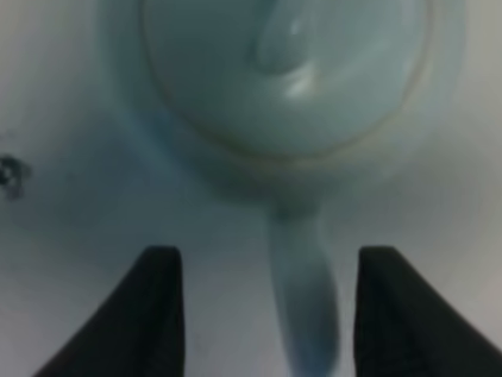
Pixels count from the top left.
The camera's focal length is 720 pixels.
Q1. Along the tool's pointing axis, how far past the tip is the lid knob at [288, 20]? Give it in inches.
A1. 3.2 in

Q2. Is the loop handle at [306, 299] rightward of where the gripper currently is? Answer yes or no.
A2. Yes

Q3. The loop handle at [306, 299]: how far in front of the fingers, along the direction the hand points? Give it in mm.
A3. 55 mm

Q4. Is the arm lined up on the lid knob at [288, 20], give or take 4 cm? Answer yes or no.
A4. Yes

